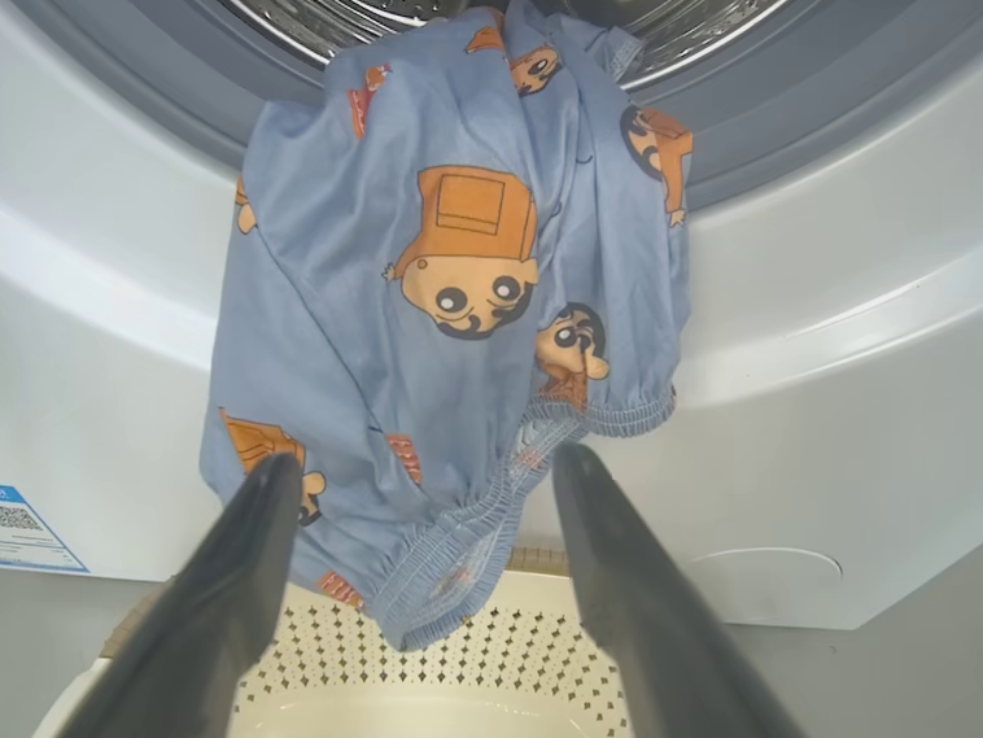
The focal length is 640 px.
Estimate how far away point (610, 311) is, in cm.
19.1
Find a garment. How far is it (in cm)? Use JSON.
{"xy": [461, 244], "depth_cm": 17.5}
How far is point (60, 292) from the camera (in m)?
0.229
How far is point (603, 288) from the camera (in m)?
0.192
